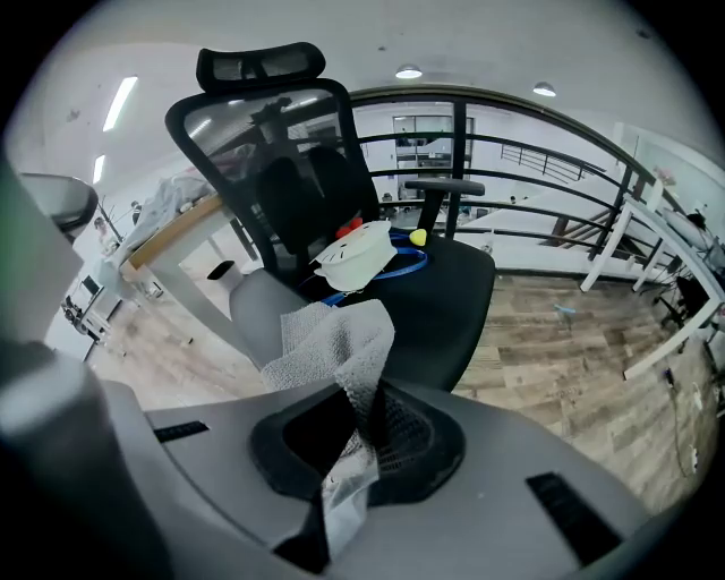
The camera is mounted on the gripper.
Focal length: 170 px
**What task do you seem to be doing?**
I seem to be handling a grayish-white textured cloth near an office chair, perhaps to wipe or tidy it.

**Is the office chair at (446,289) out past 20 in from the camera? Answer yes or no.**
No

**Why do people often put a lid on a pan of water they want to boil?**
The lid traps heat, so the water boils sooner.

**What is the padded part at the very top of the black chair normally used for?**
Resting your head.

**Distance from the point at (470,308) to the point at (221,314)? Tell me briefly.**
Just about 22.6 in.

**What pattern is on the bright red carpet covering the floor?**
There's no red carpet; the floor is wood-look planks.

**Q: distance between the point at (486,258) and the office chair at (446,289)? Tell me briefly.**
Roughly 7.7 in.

